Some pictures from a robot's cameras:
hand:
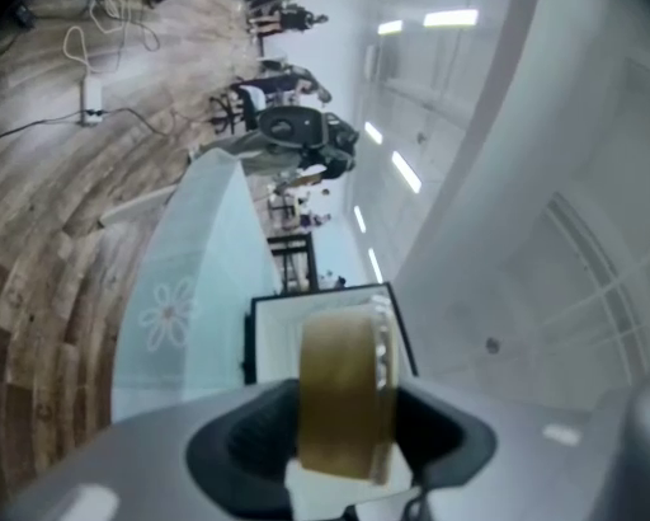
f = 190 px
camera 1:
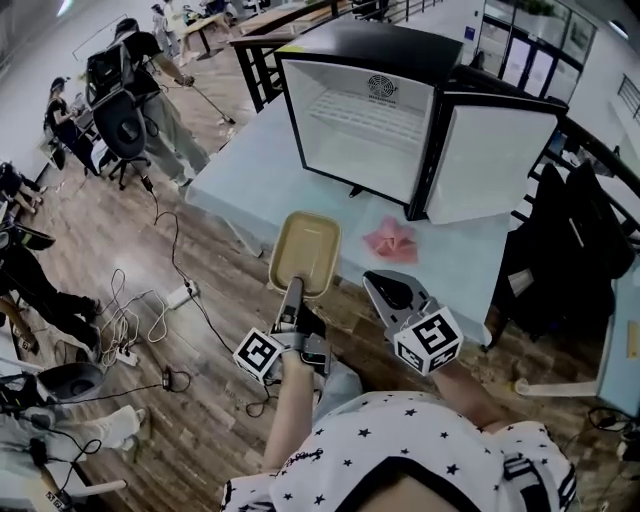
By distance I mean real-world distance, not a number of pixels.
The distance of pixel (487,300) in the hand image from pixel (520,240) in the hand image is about 0.883 meters.
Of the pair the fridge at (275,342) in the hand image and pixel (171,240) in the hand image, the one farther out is the fridge at (275,342) in the hand image.
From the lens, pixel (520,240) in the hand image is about 1.600 meters away.
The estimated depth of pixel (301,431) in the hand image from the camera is 0.067 meters.
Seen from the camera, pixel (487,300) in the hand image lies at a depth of 1.995 meters.
